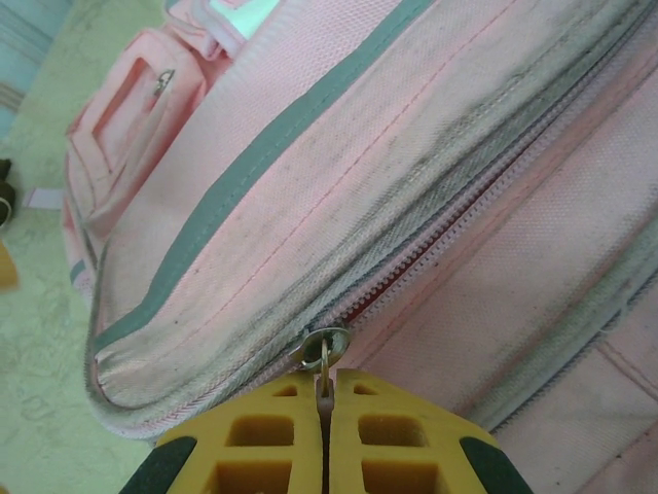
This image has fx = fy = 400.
(1) Work out how far the spot at pixel column 466, row 404 is from the camera's viewpoint.
Solution: Approximately 0.174 m.
(2) Work out how far the spot at pixel column 32, row 186 is from the camera's viewpoint.
Solution: Approximately 0.482 m.
(3) Work out how far the spot at pixel column 442, row 163 is from the camera's viewpoint.
Solution: Approximately 0.138 m.
(4) Work out how far the spot at pixel column 60, row 73 is from the camera's viewpoint.
Solution: Approximately 0.536 m.
(5) Work out how far the spot at pixel column 50, row 36 is from the camera's viewpoint.
Solution: Approximately 0.584 m.
(6) Work out how far the spot at pixel column 100, row 431 is from the camera's viewpoint.
Solution: Approximately 0.313 m.
